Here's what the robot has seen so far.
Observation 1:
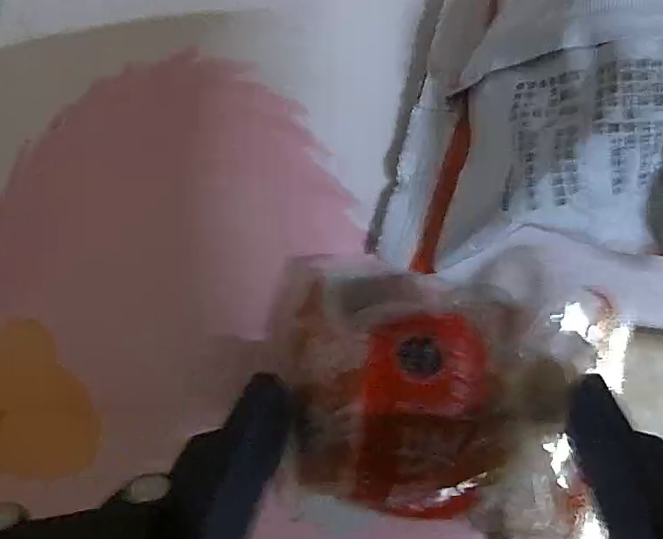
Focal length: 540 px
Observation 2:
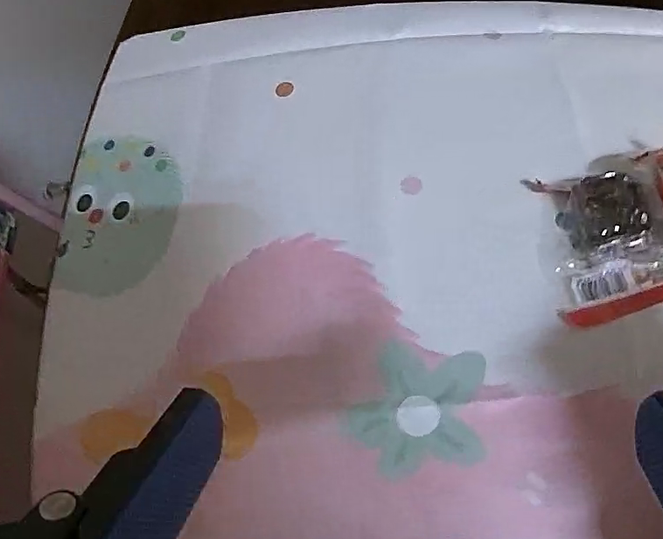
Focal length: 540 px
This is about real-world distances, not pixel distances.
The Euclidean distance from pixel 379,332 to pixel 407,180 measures 90 millimeters.
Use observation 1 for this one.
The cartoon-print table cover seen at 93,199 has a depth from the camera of 144 millimeters.
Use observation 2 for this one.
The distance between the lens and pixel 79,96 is 1145 millimeters.
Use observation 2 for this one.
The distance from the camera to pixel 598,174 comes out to 266 millimeters.
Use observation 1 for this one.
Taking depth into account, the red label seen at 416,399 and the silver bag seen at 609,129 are 64 millimeters apart.
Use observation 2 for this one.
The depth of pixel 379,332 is 276 millimeters.
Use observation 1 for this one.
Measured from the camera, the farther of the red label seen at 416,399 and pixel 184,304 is pixel 184,304.
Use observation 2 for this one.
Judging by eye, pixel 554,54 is 323 millimeters from the camera.
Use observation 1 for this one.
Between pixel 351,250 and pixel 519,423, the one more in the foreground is pixel 519,423.
